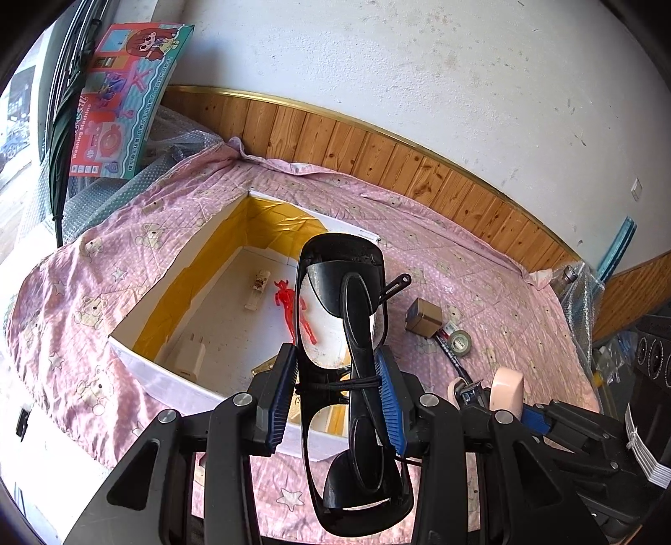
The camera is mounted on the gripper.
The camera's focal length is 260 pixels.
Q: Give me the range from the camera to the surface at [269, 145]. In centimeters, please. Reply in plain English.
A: The estimated depth of the surface at [269, 145] from the camera is 70.4 centimeters.
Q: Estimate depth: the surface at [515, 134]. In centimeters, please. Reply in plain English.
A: Measured from the camera, the surface at [515, 134] is 55.3 centimeters away.
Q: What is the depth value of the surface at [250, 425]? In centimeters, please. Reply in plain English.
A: From the lens, the surface at [250, 425] is about 6.9 centimeters away.
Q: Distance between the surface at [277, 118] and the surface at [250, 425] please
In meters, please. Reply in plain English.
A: The surface at [250, 425] lies at a distance from the surface at [277, 118] of about 0.802 meters.
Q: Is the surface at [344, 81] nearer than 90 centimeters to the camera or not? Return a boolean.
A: True
